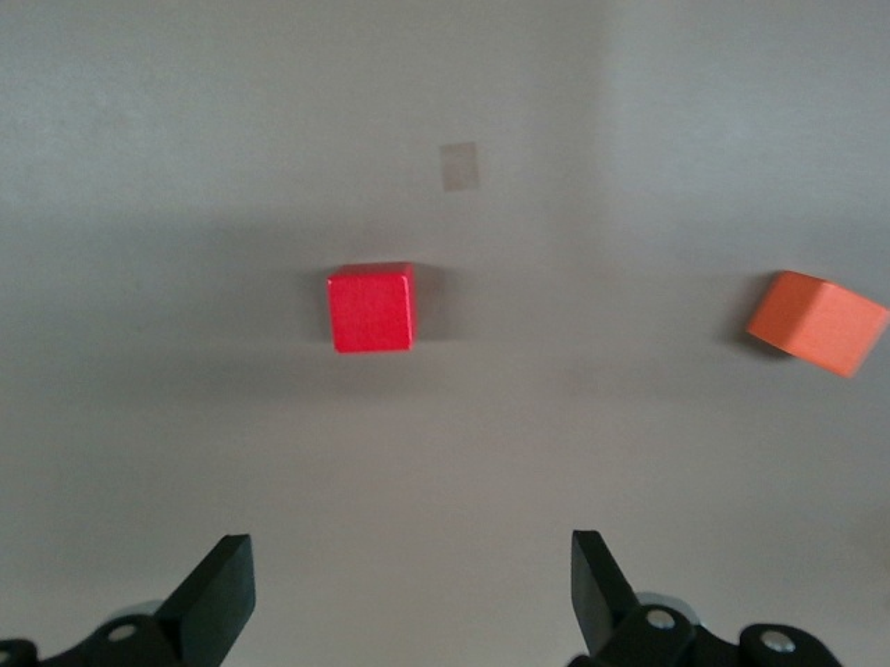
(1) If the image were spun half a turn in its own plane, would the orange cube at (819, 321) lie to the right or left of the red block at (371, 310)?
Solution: left
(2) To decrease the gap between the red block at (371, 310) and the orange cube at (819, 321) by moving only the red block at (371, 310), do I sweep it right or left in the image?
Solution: right
